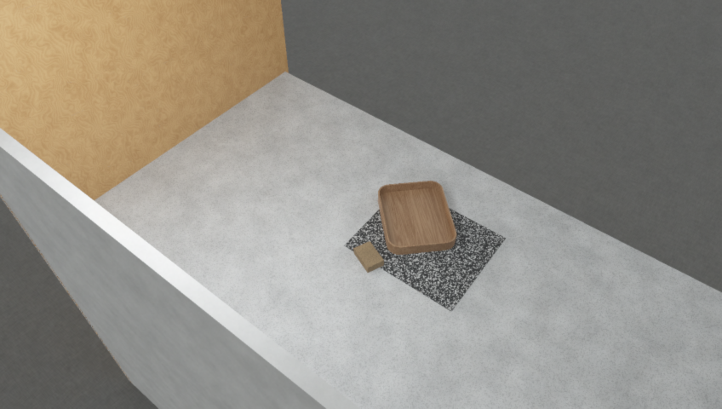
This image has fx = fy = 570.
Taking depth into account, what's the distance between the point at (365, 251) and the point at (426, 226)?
roughly 15 centimetres

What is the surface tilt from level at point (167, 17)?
roughly 90 degrees

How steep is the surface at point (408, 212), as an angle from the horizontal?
roughly 0 degrees

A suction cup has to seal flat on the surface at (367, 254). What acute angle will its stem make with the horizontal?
roughly 90 degrees

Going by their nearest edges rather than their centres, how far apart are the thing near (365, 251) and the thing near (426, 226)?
roughly 3 centimetres

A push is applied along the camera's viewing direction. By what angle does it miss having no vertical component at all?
roughly 49 degrees

